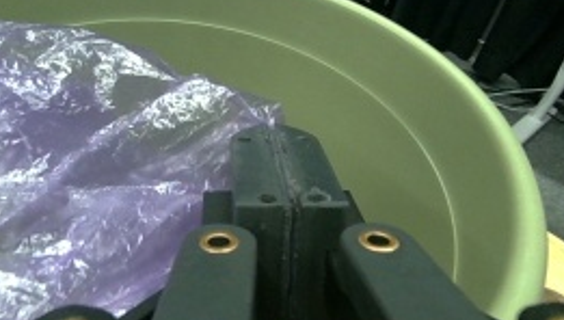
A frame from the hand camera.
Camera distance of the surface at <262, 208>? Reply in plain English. 7.9 cm.
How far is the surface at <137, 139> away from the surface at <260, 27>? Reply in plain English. About 13.8 cm, straight-line.
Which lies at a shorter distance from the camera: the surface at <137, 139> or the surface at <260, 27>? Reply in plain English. The surface at <137, 139> is in front.
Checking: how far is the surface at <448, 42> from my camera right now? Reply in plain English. Close to 210.5 cm.
